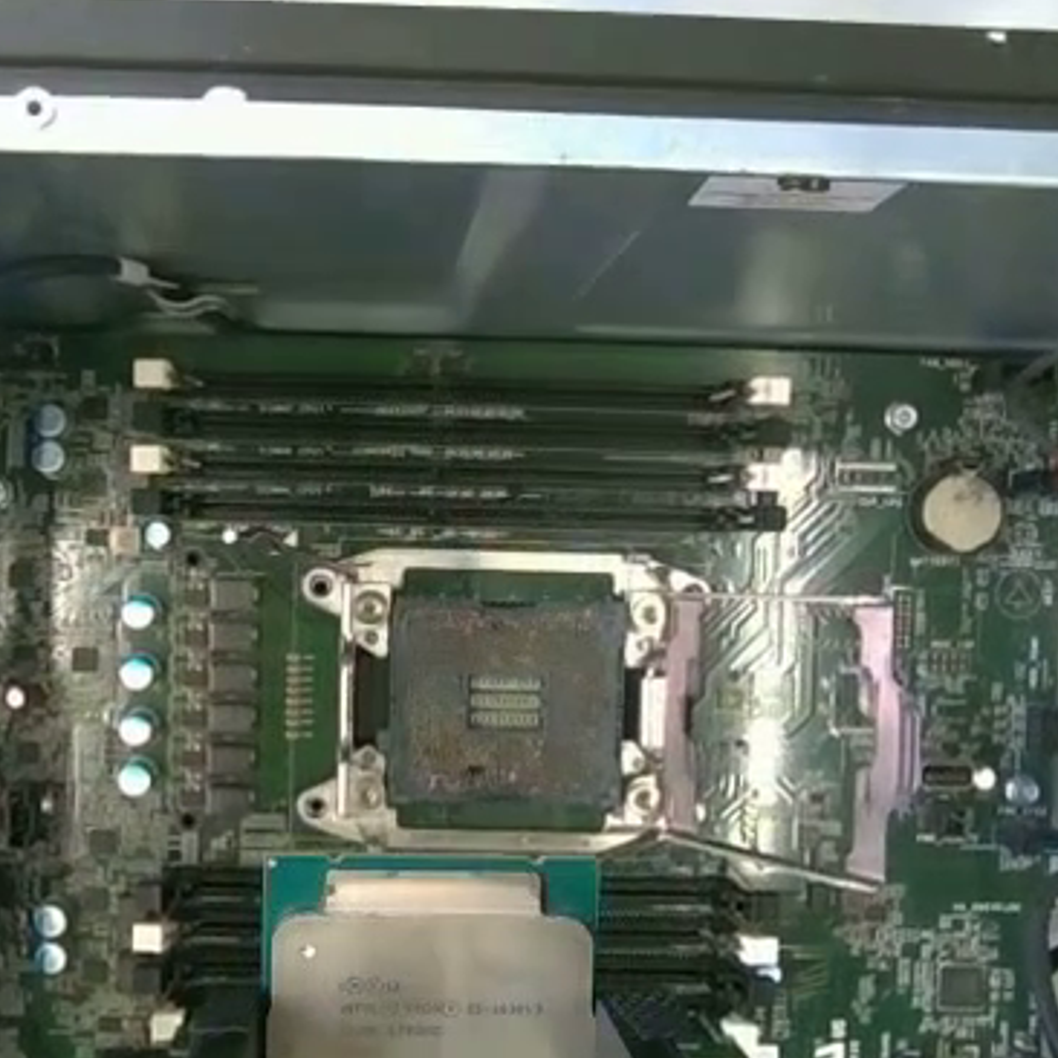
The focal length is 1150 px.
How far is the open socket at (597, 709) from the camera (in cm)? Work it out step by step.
Actual size: about 14.9 cm
Endpoints: (340, 689), (916, 734)
Apparent size = sqrt((916 - 340)^2 + (734 - 689)^2) = 578 px
Distance from the camera = focal length * actual size / apparent size = 1150 * 14.9 / 578 = 29.6 cm
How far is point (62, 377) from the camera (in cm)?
28.9
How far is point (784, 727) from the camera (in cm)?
29.4
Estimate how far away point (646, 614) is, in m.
0.287
